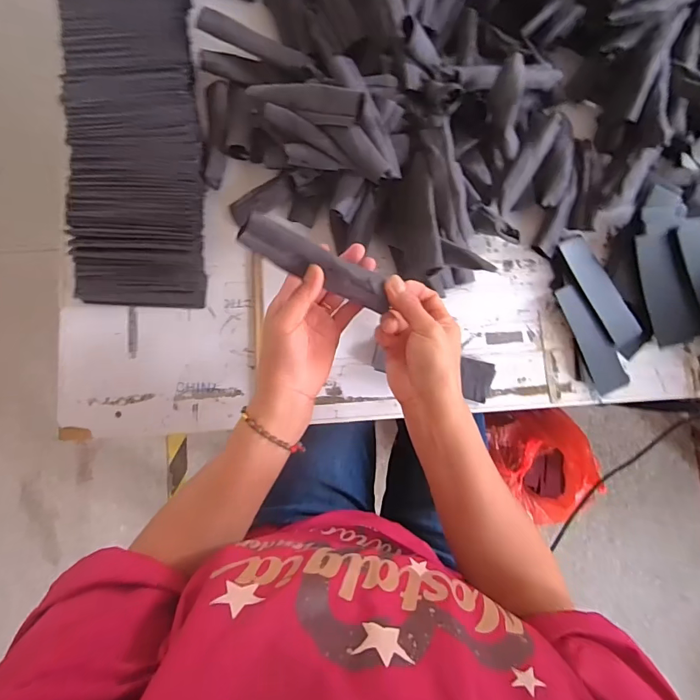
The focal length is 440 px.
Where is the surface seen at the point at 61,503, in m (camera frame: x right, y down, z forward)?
(-0.822, 0.436, 1.256)

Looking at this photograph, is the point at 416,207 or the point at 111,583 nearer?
the point at 111,583

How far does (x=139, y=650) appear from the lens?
0.845 ft

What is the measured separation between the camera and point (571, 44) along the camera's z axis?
61.3cm

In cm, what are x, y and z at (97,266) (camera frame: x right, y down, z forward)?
(-31.5, -10.5, 55.0)

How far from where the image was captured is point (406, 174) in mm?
533

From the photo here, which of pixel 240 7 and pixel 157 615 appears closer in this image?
pixel 157 615

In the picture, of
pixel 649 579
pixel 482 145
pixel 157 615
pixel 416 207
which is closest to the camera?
pixel 157 615

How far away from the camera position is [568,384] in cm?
58.5

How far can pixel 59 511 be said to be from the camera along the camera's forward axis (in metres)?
1.250

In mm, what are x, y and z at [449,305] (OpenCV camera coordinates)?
(133, -60, 590)

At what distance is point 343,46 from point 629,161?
40.6 centimetres

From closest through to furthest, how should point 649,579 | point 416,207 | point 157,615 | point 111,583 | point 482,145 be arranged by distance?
point 157,615 → point 111,583 → point 416,207 → point 482,145 → point 649,579

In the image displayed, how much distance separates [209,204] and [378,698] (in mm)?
550

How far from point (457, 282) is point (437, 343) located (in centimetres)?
21.8

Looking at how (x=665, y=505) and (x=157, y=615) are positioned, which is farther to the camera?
(x=665, y=505)

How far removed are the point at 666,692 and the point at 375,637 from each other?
0.240 m

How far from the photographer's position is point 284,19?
611 millimetres

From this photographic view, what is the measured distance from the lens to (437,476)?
0.403m

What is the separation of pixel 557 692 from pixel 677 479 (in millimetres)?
1398

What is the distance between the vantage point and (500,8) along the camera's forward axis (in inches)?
26.12

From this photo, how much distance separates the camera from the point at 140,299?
0.563 metres

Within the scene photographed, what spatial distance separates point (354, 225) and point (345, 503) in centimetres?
37.9
